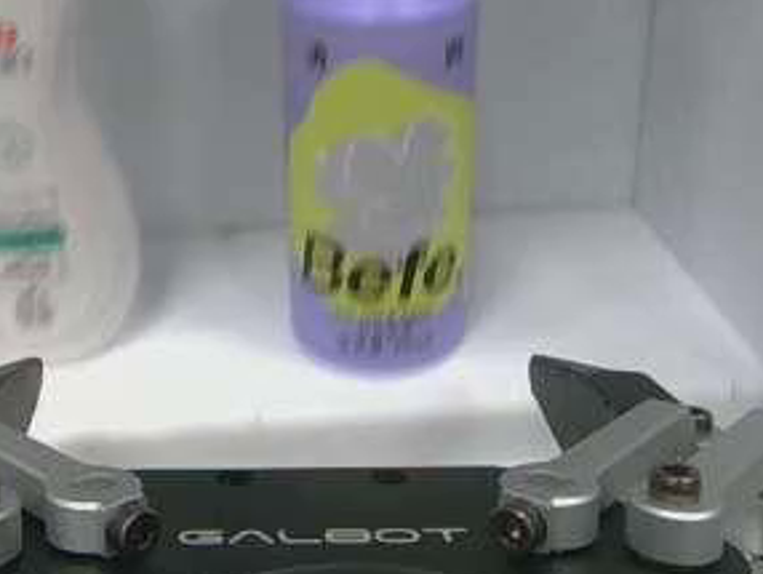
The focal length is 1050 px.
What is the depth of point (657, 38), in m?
0.300
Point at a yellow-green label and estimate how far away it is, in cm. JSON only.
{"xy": [380, 148], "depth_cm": 23.1}
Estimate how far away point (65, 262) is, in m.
0.251
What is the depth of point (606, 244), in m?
0.300
